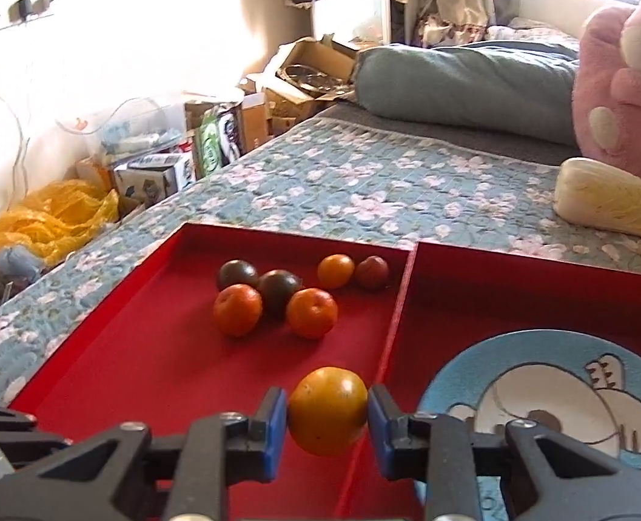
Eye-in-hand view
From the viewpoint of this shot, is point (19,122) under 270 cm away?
Yep.
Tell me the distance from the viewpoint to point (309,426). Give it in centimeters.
12
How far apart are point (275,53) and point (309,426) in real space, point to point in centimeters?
230
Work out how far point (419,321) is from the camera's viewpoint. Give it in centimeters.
35
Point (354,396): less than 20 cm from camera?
Yep.
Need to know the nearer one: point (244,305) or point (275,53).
point (244,305)
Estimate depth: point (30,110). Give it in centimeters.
110
